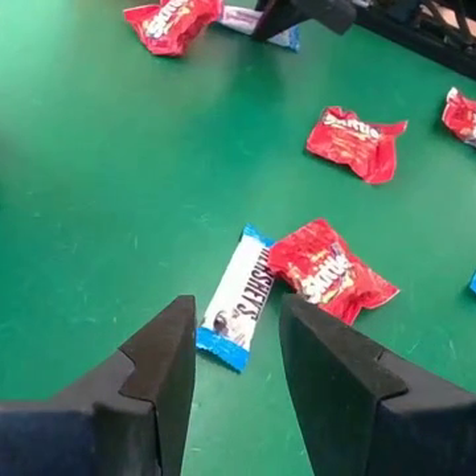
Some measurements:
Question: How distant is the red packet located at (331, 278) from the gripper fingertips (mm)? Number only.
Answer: 171

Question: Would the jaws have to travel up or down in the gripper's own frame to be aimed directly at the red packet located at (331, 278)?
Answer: down

